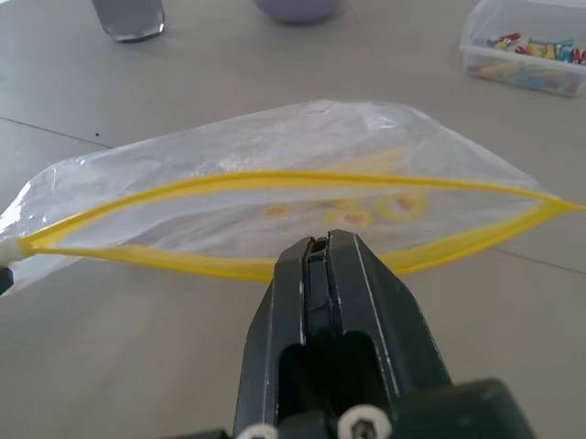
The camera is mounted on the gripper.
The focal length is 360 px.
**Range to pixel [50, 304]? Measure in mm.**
roughly 148 mm

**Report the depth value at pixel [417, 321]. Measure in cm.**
roughly 6.4 cm

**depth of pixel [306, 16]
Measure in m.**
roughly 0.343 m

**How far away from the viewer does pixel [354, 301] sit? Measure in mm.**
roughly 64 mm

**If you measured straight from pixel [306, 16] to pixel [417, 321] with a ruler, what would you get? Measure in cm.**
roughly 35.1 cm

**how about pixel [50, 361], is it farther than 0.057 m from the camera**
yes

